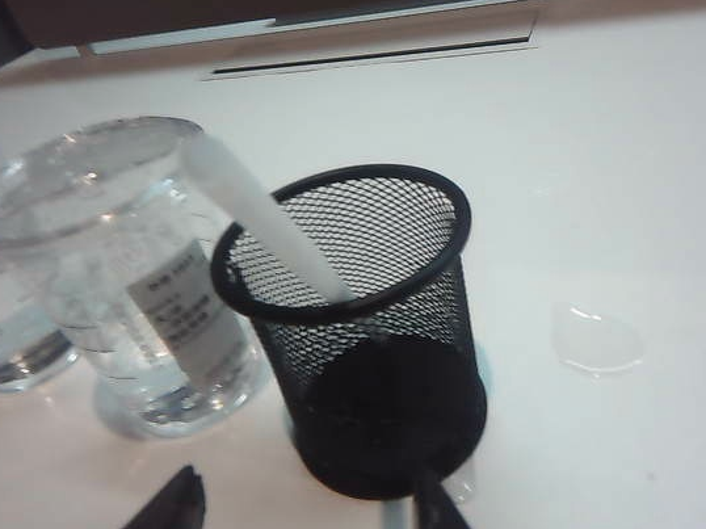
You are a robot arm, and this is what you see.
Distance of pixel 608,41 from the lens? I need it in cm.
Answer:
54.4cm.
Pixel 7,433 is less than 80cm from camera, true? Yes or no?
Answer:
Yes.
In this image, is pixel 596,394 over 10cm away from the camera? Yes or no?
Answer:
Yes.
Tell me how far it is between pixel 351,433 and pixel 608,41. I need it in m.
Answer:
0.484m.
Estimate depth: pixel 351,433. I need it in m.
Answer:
0.216m.
